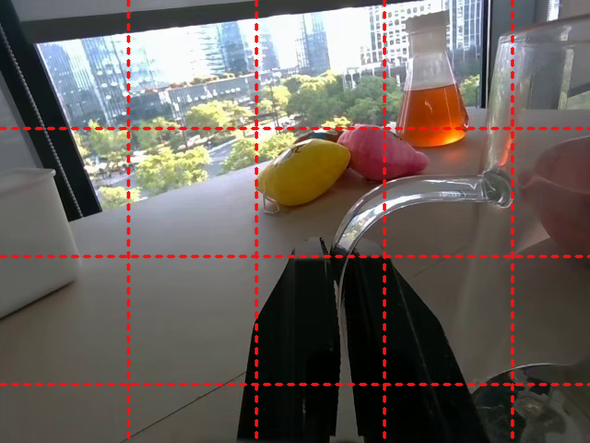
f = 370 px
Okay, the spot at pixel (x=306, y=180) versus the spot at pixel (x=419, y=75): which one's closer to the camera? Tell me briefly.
The spot at pixel (x=306, y=180), it seems.
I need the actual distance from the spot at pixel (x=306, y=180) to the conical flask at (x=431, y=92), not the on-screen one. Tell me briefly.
Estimated: 239 mm.
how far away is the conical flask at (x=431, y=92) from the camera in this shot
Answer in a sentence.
That's 502 mm.
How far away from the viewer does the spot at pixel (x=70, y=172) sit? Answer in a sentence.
It's roughly 682 mm from the lens.
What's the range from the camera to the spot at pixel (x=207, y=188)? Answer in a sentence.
Its depth is about 555 mm.
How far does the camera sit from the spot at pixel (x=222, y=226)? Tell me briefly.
About 403 mm.
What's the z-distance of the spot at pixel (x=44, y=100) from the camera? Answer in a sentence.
I'd say 612 mm.
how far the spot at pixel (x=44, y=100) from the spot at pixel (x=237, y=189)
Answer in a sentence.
I'd say 388 mm.
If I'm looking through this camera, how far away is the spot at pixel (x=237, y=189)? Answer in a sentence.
The spot at pixel (x=237, y=189) sits about 516 mm away.
